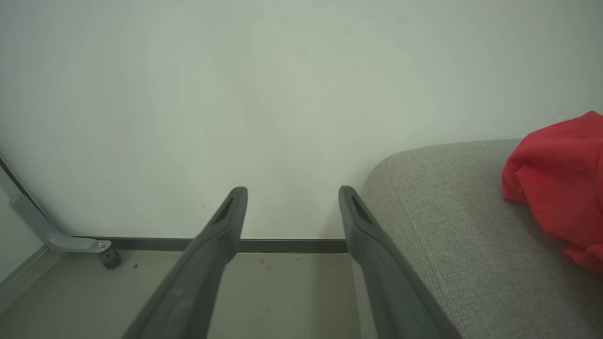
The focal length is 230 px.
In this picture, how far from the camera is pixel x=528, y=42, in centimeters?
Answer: 31.3 cm or so.
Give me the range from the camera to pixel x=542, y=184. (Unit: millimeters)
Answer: Its depth is about 163 mm.
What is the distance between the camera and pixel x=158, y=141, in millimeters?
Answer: Somewhere near 485 mm.
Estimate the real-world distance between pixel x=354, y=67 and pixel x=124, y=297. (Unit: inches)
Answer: That's roughly 29.1 in.
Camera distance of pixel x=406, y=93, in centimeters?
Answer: Roughly 37.5 cm.
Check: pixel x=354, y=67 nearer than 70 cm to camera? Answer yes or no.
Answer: yes
